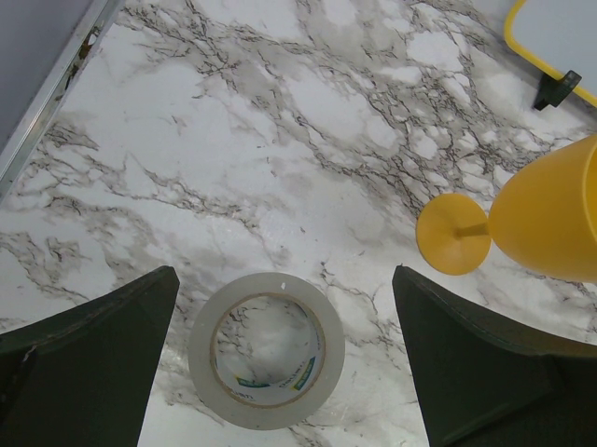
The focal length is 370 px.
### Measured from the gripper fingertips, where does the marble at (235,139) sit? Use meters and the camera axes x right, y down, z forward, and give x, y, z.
(-0.050, -0.095, 0.163)

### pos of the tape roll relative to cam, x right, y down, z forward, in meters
(-0.037, 0.121, 0.249)

